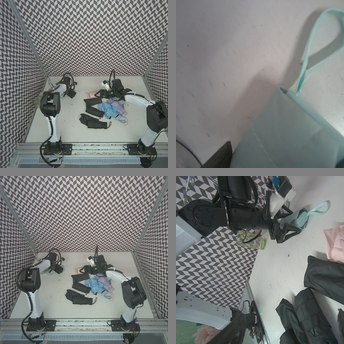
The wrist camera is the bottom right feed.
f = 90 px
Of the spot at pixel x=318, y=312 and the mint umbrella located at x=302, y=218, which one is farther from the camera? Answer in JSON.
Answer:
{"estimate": "mint umbrella located at x=302, y=218"}
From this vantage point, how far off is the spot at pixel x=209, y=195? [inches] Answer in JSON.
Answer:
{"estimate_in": 19.7}
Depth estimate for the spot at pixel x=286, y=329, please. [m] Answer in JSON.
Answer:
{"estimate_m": 0.267}
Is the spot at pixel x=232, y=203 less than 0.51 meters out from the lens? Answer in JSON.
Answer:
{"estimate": true}
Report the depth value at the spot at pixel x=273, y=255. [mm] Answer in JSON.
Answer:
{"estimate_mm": 443}
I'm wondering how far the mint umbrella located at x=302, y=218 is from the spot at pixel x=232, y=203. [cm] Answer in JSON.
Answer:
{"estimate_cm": 19.9}
